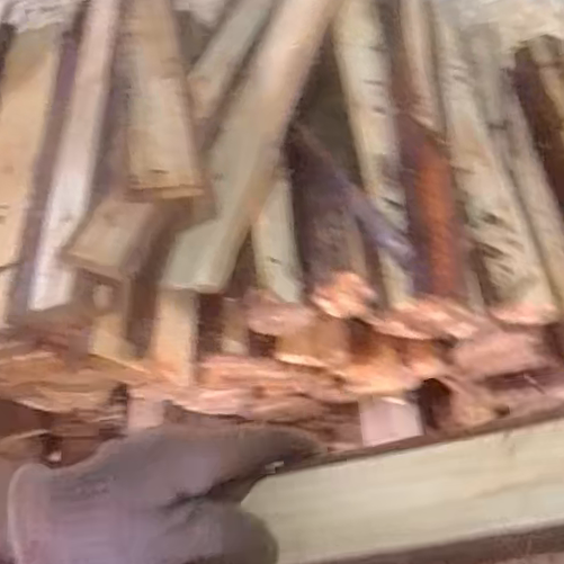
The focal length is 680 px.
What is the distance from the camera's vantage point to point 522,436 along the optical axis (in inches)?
13.54

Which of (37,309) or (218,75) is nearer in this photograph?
(37,309)

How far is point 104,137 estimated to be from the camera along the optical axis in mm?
713

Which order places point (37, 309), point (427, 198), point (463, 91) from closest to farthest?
point (37, 309)
point (427, 198)
point (463, 91)

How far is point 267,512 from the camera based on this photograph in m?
0.380

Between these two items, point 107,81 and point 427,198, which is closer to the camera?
point 427,198

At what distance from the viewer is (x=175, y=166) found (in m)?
0.636

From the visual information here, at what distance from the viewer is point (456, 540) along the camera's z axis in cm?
33.3

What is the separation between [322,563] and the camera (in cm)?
36.0

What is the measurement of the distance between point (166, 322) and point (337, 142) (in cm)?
25.6

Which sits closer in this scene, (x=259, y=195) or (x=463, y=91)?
(x=259, y=195)

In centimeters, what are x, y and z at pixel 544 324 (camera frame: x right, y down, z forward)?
(24.8, 4.1, 64.7)

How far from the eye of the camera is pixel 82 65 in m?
0.782

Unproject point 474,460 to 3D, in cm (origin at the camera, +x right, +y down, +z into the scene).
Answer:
(9.8, 9.2, 34.7)

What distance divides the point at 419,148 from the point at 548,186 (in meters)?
0.229

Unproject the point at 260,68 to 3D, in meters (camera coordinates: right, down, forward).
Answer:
(-0.025, -0.239, 0.769)

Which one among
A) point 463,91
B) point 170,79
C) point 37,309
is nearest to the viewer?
point 37,309

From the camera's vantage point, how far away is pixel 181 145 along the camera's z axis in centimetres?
66.2

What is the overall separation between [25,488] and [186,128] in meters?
0.416

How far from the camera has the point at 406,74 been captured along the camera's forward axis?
0.769 meters

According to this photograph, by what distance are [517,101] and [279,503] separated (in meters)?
0.719

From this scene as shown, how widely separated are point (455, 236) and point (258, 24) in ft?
1.223

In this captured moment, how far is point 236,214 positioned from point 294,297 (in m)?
0.110
